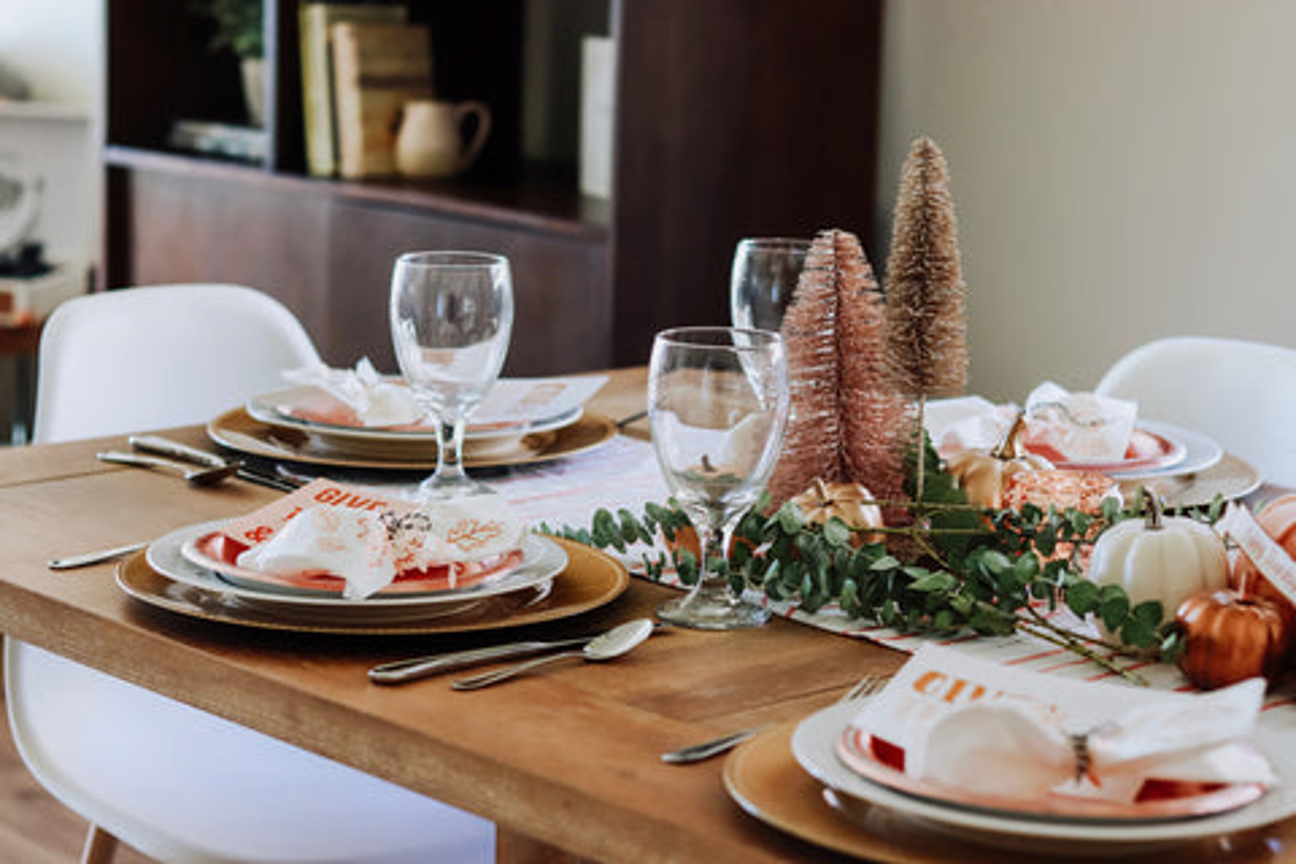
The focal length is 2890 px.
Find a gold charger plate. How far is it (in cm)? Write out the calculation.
Pixel: (484, 614)
Endpoints: (128, 592), (625, 587)
Span in the image = √((625 − 128)² + (592 − 587)²) = 497 px
Actual span ≈ 32.3 cm
Depth = focal length × actual span / span in the image = 2890 × 32.3 / 497 = 187.8 cm
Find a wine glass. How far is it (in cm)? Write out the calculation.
Pixel: (716, 446)
Endpoints: (711, 627), (719, 328)
Span in the image = √((719 − 711)² + (627 − 328)²) = 299 px
Actual span ≈ 18.8 cm
Depth = focal length × actual span / span in the image = 2890 × 18.8 / 299 = 181.7 cm
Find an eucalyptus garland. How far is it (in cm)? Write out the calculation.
Pixel: (927, 576)
Endpoints: (544, 527), (1159, 603)
Span in the image = √((1159 − 544)² + (603 − 527)²) = 620 px
Actual span ≈ 40.3 cm
Depth = focal length × actual span / span in the image = 2890 × 40.3 / 620 = 187.8 cm
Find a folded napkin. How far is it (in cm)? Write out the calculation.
Pixel: (1057, 733)
Endpoints: (857, 716), (1267, 765)
Span in the image = √((1267 − 857)² + (765 − 716)²) = 413 px
Actual span ≈ 21.5 cm
Depth = focal length × actual span / span in the image = 2890 × 21.5 / 413 = 150.4 cm
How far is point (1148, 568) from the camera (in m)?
1.82
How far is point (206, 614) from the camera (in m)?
1.82
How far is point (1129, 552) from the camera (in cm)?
183.1
